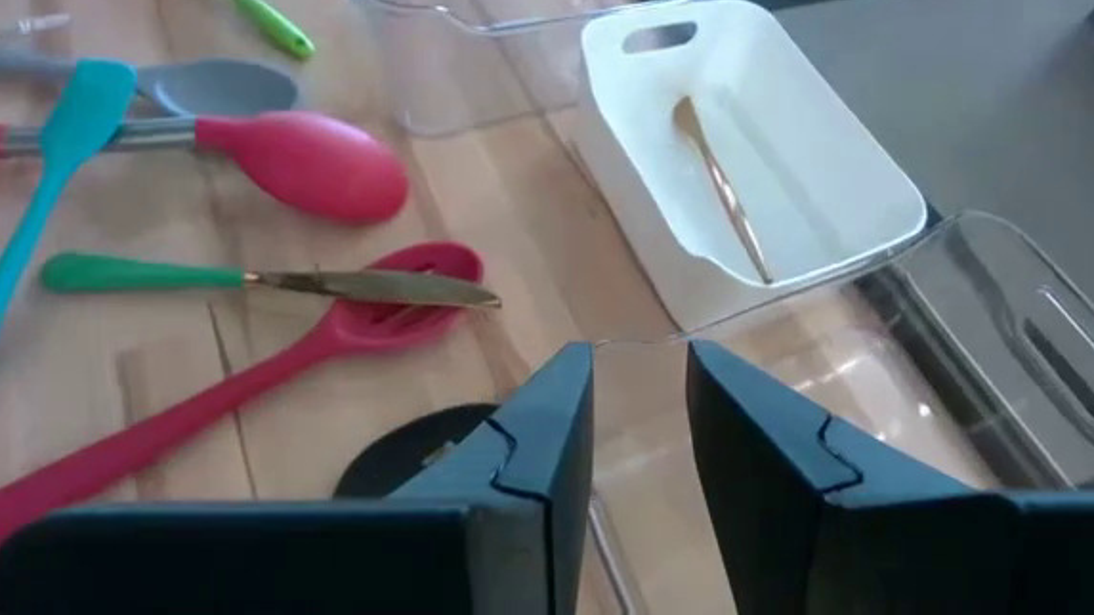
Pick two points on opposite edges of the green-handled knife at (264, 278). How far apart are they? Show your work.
Actual span ~ 21.9 cm
Opposite edges: (41, 271), (481, 286)
Span in the image = sqrt((481 - 41)**2 + (286 - 271)**2) = 440 px
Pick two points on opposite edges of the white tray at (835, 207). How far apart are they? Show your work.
Actual span ~ 15.3 cm
Opposite edges: (612, 209), (830, 85)
Span in the image = sqrt((830 - 612)**2 + (209 - 85)**2) = 251 px
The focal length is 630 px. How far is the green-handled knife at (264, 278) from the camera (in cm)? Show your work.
Distance = focal length * actual span / span in the image = 630 * 21.9 / 440 = 31.4 cm
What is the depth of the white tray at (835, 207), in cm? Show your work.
Distance = focal length * actual span / span in the image = 630 * 15.3 / 251 = 38.4 cm
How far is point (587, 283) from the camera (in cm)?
36.9
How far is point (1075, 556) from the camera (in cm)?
3.6
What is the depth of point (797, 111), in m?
0.402
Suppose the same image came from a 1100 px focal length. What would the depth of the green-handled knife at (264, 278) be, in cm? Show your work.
Distance = focal length * actual span / span in the image = 1100 * 21.9 / 440 = 54.8 cm
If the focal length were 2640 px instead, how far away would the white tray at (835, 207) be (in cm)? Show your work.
Distance = focal length * actual span / span in the image = 2640 * 15.3 / 251 = 160.9 cm
